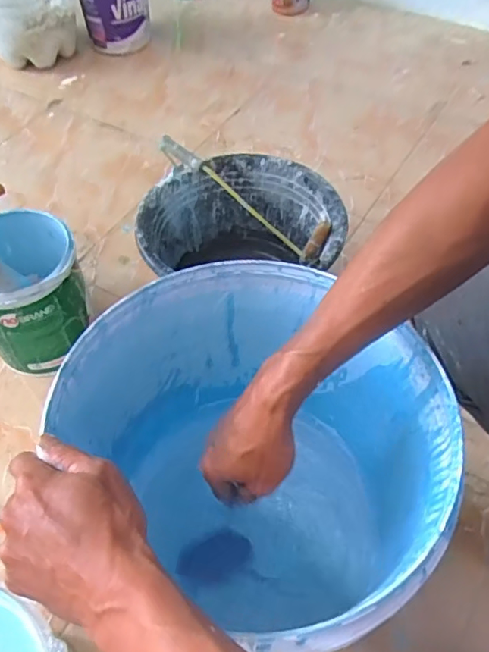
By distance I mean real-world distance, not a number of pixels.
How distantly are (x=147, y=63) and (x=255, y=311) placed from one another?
3.409 ft

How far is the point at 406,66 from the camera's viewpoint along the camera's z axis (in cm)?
134.4

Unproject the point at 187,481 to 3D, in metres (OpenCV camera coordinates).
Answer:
(-0.069, 0.189, 0.632)

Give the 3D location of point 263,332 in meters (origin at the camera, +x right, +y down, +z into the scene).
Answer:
(0.019, 0.008, 0.552)

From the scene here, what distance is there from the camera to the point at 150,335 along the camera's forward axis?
1.640 feet

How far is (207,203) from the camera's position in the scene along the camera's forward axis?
0.92m

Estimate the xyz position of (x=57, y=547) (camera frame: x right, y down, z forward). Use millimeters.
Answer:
(-107, 127, 292)

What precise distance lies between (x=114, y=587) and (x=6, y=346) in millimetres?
586

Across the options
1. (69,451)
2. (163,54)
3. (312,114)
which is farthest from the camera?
(163,54)

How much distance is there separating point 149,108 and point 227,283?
3.004ft

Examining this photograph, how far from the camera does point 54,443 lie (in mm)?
355

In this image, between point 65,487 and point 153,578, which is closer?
point 153,578

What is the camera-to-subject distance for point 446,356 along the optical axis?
1.883ft

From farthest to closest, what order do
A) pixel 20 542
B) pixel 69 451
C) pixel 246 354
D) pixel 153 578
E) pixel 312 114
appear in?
1. pixel 312 114
2. pixel 246 354
3. pixel 69 451
4. pixel 20 542
5. pixel 153 578

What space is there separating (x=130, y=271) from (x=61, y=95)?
56.5cm

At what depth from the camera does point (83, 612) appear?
0.910 feet

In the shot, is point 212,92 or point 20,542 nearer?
point 20,542

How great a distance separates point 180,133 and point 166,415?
31.61 inches

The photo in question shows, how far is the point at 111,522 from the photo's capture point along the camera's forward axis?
0.30m

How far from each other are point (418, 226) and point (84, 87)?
1151mm

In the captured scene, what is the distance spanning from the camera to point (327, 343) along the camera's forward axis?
0.37 meters

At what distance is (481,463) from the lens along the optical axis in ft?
2.50
